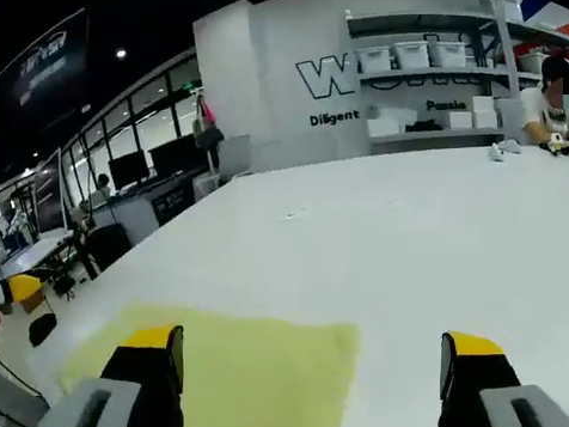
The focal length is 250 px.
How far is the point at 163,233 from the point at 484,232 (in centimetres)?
80.0

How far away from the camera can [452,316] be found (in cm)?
20.2

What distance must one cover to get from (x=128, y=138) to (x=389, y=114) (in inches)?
168.24

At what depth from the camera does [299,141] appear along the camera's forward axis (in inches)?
49.23

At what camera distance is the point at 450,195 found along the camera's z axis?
472 millimetres

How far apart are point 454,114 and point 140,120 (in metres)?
4.521

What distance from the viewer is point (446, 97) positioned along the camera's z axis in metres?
2.087

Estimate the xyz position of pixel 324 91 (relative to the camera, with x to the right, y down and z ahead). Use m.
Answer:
(0.407, -1.317, 2.468)

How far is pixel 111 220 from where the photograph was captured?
221.4 cm

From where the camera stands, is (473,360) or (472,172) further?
(472,172)

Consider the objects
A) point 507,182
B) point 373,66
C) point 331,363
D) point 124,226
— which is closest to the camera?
point 331,363

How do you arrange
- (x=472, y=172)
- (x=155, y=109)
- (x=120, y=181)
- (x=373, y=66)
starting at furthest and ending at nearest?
(x=155, y=109) → (x=120, y=181) → (x=373, y=66) → (x=472, y=172)

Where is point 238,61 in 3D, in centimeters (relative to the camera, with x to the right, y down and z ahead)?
(-52.4, -161.1, 230.8)

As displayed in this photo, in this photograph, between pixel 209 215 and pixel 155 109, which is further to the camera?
pixel 155 109

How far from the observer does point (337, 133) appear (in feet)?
8.553

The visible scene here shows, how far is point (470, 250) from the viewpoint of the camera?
287mm

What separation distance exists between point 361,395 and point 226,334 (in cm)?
17.0

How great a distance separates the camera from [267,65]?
8.156 feet

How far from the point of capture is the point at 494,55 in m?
1.494

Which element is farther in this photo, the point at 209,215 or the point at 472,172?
the point at 209,215

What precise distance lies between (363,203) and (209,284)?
1.208 feet

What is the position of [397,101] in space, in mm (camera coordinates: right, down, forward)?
(1162, -1198, 2274)

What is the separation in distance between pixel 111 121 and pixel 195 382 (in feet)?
17.241
